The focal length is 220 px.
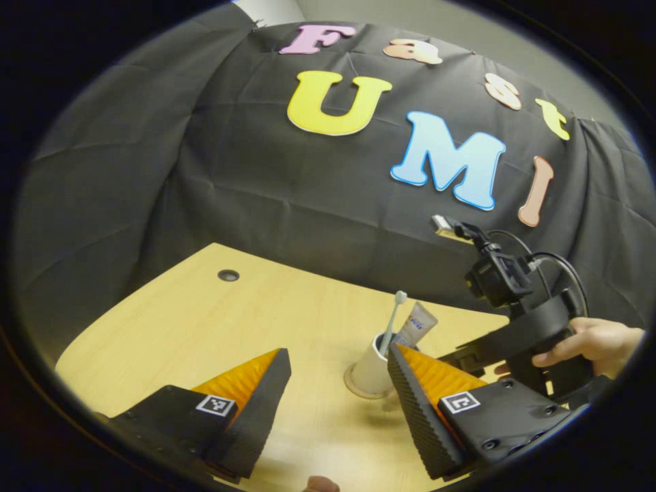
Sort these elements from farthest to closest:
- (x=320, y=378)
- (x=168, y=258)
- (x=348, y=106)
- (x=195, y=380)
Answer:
1. (x=168, y=258)
2. (x=348, y=106)
3. (x=320, y=378)
4. (x=195, y=380)

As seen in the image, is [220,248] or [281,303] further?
[220,248]

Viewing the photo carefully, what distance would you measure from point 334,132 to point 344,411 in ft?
2.862

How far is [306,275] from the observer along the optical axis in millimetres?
688

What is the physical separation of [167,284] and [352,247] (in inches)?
24.07

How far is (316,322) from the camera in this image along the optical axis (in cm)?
49.2

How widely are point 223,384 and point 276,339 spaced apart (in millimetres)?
351

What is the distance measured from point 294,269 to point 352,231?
9.79 inches

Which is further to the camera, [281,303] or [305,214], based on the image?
[305,214]

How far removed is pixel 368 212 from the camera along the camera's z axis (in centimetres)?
73.6

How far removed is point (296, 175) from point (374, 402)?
769 millimetres

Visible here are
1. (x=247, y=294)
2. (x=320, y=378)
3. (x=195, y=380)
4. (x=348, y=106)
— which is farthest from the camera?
(x=348, y=106)

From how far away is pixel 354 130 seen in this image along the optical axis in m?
0.669

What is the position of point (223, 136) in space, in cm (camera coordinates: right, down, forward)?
(-42.7, -50.3, 70.5)

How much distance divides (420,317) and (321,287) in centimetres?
38.6

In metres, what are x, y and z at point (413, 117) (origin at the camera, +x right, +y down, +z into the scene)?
(0.296, -0.531, 0.614)

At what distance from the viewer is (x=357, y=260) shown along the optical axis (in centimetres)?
78.9

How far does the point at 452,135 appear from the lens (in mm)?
613

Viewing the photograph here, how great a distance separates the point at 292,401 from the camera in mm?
271

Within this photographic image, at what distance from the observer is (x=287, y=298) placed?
55.2 centimetres

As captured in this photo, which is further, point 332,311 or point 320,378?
point 332,311

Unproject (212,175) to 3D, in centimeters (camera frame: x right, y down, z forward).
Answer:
(-47.1, -32.7, 75.7)

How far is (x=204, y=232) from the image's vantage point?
32.79 inches
